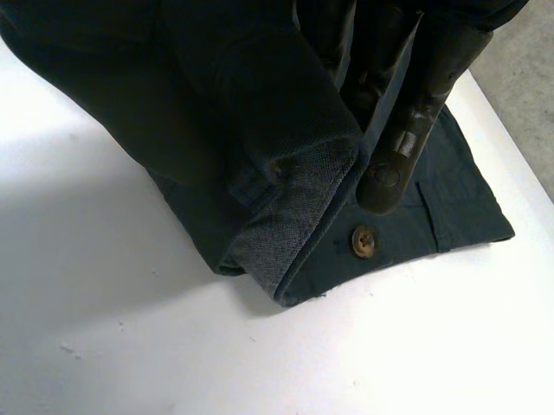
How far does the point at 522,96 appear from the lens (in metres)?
0.609

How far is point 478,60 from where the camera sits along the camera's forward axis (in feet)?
2.116

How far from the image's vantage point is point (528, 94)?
60.2 centimetres

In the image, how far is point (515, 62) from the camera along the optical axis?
0.607 meters

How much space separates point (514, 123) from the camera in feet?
2.044

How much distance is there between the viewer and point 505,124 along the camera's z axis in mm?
630

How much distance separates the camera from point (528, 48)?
1.940 feet
